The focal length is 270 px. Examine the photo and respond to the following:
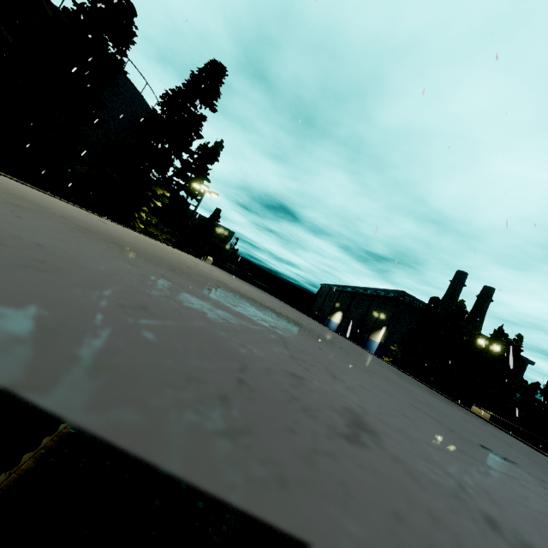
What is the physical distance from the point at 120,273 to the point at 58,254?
83 mm

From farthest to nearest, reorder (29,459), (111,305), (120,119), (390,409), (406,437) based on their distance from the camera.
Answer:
(120,119) > (29,459) > (390,409) > (406,437) > (111,305)

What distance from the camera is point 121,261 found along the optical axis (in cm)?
51

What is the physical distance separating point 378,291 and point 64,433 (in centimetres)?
6185

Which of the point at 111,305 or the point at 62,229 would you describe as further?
the point at 62,229

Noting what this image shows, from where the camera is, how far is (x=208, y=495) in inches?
135

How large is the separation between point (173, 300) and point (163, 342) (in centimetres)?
19

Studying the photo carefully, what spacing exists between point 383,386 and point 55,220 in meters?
0.83

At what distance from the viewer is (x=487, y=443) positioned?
0.57 metres

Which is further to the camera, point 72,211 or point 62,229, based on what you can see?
point 72,211

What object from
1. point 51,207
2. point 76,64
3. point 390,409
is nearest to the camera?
point 390,409

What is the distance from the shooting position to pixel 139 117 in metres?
21.2

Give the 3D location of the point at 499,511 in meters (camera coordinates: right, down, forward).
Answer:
(0.19, 0.20, 0.23)

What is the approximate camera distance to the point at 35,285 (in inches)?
8.1

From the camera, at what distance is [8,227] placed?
34 cm

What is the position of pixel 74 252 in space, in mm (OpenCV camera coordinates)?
(-284, -31, 390)

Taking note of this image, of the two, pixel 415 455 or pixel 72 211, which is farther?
pixel 72 211

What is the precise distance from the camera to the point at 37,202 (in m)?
0.80

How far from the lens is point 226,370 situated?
9.1 inches

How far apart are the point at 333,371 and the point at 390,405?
105mm

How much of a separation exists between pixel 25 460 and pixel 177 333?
388 cm

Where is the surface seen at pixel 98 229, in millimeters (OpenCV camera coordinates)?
(-612, -157, 958)

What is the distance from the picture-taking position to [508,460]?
501mm
